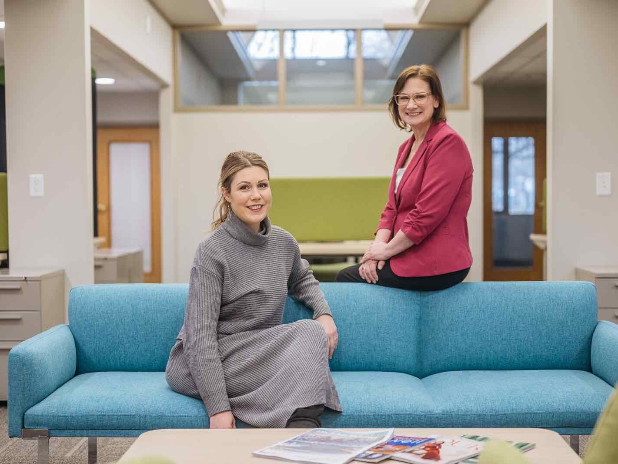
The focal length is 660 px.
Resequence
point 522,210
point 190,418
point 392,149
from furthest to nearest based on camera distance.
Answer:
1. point 522,210
2. point 392,149
3. point 190,418

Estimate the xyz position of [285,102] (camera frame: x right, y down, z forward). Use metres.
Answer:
(-0.21, -1.13, 5.80)

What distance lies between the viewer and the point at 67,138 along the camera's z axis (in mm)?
3512

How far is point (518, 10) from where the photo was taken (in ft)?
14.0

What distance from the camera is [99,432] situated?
197 centimetres

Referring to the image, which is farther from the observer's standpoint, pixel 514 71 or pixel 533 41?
pixel 514 71

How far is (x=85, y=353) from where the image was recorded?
7.63 feet

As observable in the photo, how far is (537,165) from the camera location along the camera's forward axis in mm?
7224

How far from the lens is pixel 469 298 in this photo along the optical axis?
7.82 feet

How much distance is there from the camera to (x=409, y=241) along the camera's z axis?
2329 mm

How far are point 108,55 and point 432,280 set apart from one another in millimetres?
4134

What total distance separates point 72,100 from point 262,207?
1926 millimetres

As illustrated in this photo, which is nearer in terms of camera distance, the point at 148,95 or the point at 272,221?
the point at 272,221

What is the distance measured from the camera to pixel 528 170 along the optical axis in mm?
7230

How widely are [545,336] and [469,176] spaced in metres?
0.63

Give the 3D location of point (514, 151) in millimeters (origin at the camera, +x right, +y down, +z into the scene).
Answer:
(2260, -888, 7236)

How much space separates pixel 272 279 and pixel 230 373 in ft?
1.04

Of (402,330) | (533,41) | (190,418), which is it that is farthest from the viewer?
(533,41)

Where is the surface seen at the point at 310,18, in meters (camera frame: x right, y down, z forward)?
(0.02, -1.86, 5.77)

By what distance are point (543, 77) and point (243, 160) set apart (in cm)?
529

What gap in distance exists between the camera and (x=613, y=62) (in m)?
3.46

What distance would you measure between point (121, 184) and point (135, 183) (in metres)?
0.17

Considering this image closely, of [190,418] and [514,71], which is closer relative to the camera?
[190,418]
